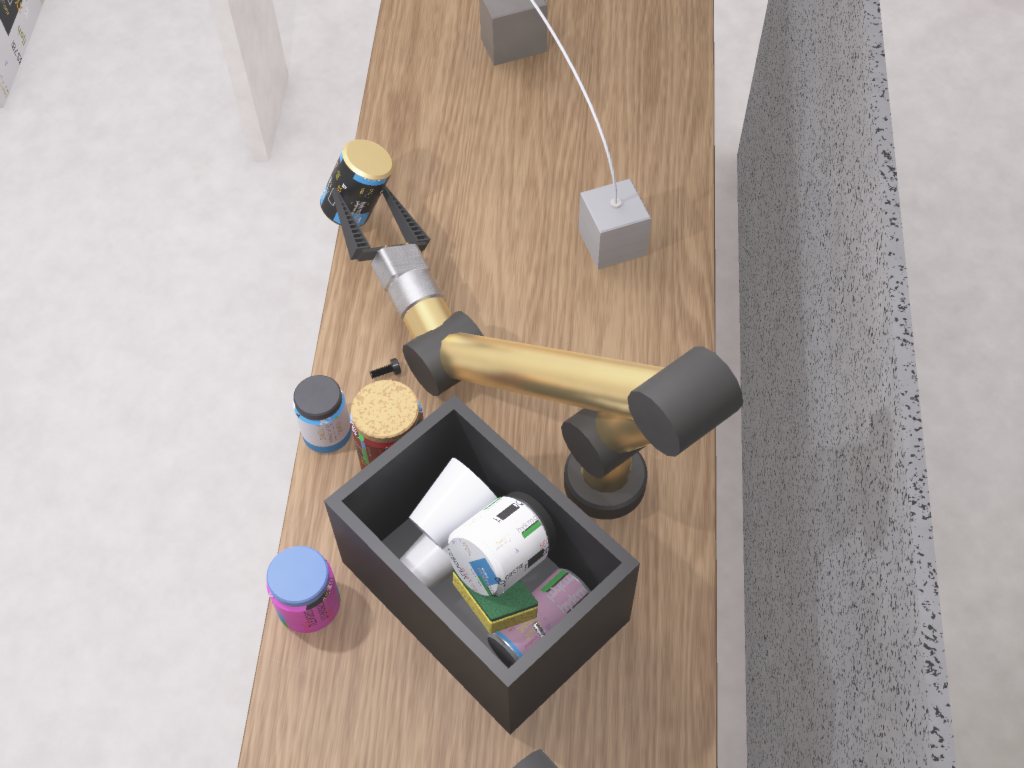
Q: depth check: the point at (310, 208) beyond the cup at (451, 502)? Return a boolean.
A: true
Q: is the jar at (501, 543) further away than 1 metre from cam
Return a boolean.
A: true
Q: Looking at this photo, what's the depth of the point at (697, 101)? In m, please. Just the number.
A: 2.00
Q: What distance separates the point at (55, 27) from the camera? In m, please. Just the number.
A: 3.25
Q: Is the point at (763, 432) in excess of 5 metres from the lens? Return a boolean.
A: false
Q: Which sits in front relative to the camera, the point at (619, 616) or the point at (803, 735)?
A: point at (619, 616)
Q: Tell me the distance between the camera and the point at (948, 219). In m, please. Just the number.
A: 2.90
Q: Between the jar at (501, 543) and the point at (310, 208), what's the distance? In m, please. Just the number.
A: 1.67
